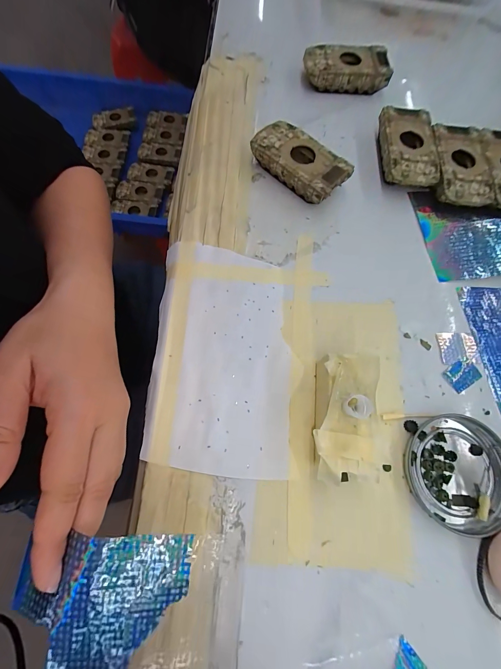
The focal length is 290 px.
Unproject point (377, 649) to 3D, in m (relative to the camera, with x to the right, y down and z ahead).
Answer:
(0.078, 0.193, 0.180)

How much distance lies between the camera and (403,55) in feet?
1.355

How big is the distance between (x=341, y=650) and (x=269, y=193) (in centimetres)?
35.8

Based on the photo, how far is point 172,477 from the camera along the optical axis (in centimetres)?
20.8

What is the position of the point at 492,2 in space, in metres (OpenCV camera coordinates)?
(0.310, -0.425, 0.376)

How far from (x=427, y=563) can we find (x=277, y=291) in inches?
8.88

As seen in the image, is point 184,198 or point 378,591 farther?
point 184,198

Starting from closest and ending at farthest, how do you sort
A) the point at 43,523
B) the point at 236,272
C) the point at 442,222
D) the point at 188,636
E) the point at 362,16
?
the point at 43,523
the point at 188,636
the point at 236,272
the point at 442,222
the point at 362,16

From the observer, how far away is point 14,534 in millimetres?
549

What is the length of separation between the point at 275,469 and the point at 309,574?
6.7cm

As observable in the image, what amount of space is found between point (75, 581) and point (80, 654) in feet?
0.124

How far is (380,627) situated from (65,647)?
18.0cm

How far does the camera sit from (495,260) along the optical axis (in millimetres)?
278

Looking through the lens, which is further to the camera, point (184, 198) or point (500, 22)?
point (500, 22)

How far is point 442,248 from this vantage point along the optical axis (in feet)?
0.926

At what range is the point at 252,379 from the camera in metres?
0.233

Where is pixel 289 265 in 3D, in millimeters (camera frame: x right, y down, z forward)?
(36, -64, 271)

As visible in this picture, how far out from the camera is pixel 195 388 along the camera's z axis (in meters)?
0.227

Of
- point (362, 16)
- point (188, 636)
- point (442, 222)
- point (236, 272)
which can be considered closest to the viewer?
point (188, 636)

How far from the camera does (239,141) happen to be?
1.008ft

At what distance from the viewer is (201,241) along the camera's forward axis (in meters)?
0.269

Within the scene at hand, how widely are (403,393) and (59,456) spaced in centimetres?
23.8
